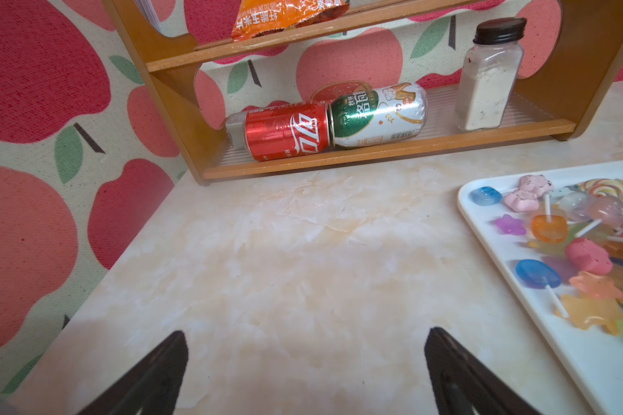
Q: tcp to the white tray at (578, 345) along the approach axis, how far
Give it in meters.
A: The along-axis distance from the fingertips to the white tray at (578, 345) works out to 0.028 meters.
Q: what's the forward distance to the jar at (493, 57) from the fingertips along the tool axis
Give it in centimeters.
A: The forward offset of the jar at (493, 57) from the gripper's fingertips along the tool axis is 22.6 centimeters.
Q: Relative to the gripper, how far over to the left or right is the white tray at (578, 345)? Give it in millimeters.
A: The off-center distance of the white tray at (578, 345) from the gripper centerline is 163 millimeters to the right.
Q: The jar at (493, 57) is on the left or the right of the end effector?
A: Horizontally, the jar at (493, 57) is offset from the gripper to the right.
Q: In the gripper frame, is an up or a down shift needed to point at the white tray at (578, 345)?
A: For pointing at the white tray at (578, 345), the required vertical shift in the gripper's frame is down.
